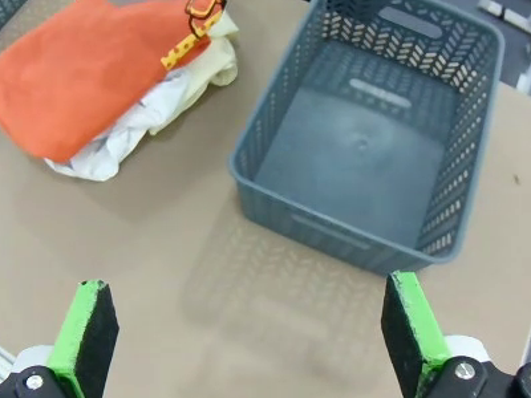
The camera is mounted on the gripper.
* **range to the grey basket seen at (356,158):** 56.8 cm
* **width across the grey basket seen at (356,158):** 22.3 cm
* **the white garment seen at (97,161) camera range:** 52.8 cm
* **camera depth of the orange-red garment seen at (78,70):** 49.2 cm
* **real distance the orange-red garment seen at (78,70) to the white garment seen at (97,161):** 10.5 cm
